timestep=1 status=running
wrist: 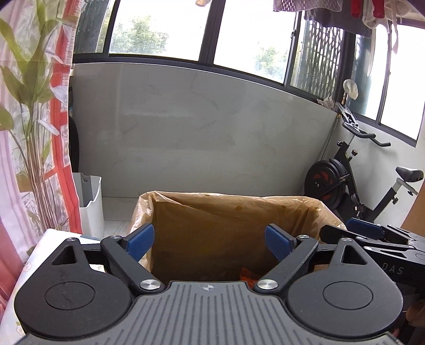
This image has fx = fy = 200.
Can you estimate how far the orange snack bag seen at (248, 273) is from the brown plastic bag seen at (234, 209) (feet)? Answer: about 0.5 feet
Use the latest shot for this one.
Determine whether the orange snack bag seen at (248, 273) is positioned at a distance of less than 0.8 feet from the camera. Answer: no
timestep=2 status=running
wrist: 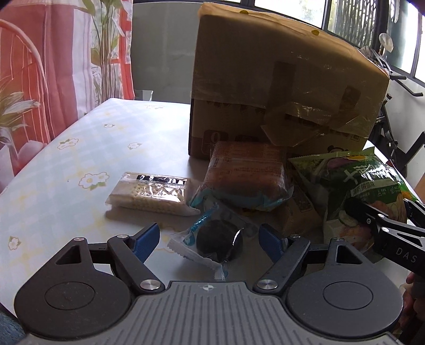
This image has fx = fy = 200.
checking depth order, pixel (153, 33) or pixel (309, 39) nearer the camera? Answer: pixel (309, 39)
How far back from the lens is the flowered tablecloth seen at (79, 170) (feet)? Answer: about 0.8 feet
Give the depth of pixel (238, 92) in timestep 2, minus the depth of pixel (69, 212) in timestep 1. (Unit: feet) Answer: -1.1 feet
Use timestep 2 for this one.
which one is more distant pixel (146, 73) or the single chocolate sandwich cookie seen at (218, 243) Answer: pixel (146, 73)
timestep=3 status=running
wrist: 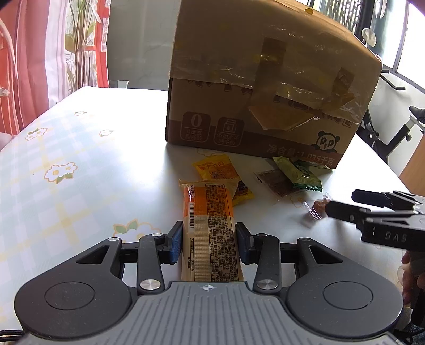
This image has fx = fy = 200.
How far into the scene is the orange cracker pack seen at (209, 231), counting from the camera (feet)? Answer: about 0.4 feet
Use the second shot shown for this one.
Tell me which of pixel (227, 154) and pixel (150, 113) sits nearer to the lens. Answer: pixel (227, 154)
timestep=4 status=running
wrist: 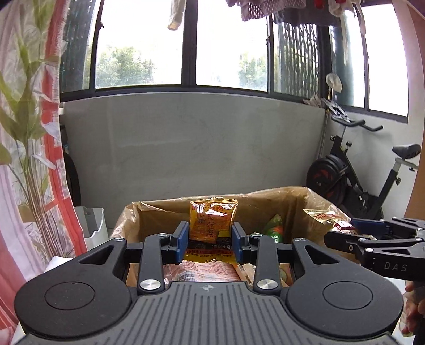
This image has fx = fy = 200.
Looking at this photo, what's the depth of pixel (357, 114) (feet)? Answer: about 4.4 feet
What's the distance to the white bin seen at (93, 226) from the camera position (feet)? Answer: about 3.2 feet
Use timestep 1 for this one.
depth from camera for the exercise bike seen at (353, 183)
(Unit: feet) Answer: about 4.1 feet
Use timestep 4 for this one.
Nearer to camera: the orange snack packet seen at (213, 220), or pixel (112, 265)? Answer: pixel (112, 265)
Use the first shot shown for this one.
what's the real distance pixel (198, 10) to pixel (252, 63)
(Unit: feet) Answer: about 2.0 feet
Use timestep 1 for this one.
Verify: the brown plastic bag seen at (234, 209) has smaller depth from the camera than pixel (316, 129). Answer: yes
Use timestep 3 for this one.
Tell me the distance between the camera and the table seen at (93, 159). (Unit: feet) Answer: about 0.7 feet
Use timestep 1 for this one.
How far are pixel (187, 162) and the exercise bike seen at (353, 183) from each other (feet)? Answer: about 4.3 feet
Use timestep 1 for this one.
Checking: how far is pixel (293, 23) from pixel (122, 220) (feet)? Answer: about 7.0 feet
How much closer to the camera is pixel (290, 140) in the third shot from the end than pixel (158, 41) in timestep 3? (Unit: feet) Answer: 2.9 feet
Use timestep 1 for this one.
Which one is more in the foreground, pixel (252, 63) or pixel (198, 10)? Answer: pixel (198, 10)
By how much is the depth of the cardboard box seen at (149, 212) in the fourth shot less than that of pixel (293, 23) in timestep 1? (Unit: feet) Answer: 3.1 feet
